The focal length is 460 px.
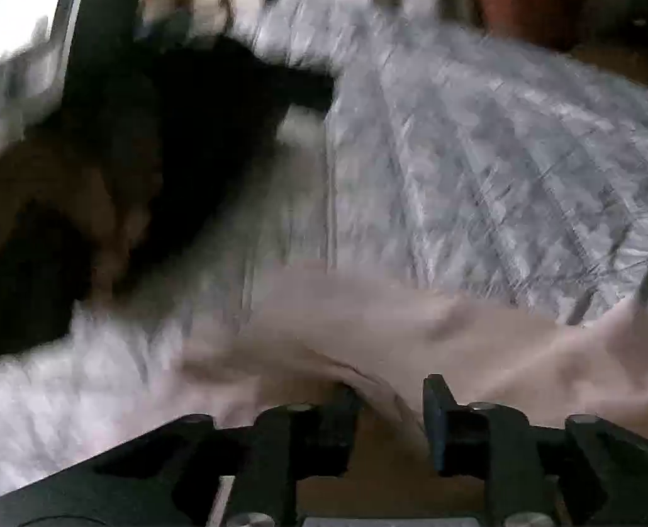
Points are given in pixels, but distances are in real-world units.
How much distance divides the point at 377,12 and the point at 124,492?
617 mm

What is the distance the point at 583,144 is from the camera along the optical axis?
0.301 metres

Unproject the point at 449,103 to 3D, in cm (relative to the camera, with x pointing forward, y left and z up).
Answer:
(36.0, -9.9, 13.2)

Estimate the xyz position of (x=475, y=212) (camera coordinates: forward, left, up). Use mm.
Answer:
(267, -89, 31)

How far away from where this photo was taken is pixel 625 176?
10.69 inches

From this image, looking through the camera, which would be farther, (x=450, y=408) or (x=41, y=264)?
(x=41, y=264)

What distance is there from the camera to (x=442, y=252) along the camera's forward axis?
0.250 m

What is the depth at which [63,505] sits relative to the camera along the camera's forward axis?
2.42 inches

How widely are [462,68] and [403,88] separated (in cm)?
7.2

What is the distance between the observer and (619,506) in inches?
2.16

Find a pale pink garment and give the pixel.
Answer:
(520, 354)

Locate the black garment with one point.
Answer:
(193, 133)

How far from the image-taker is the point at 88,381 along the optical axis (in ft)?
0.761

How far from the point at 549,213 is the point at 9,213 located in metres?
0.279

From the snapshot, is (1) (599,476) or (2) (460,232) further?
(2) (460,232)

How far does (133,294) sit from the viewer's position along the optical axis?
10.58 inches

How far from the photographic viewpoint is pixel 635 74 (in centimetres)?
71.7

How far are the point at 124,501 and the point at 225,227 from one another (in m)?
0.237

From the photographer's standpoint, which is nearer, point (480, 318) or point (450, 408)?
point (450, 408)
